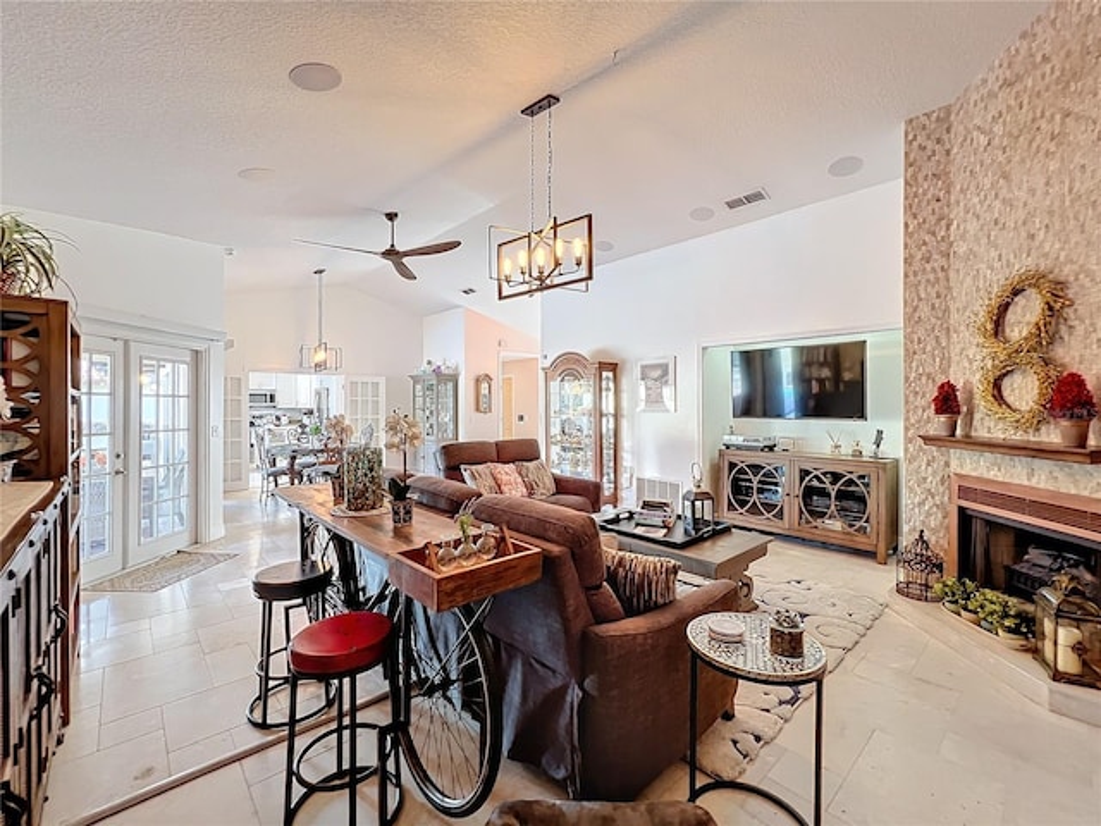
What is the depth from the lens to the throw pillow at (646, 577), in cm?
208.8
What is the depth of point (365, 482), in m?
2.371
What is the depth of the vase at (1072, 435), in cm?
252.7
